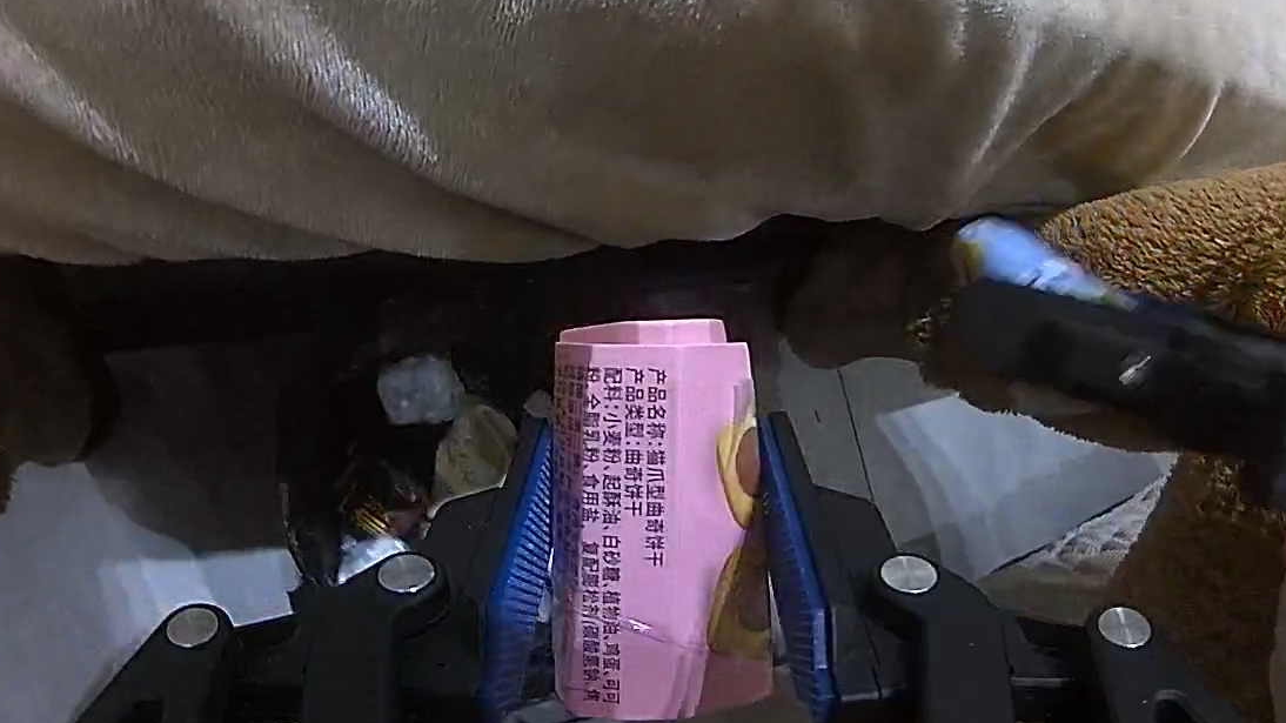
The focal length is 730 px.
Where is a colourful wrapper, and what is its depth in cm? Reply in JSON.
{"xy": [661, 577], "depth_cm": 9.4}
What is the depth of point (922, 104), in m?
0.22
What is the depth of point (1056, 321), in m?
0.12
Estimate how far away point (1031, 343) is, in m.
0.12
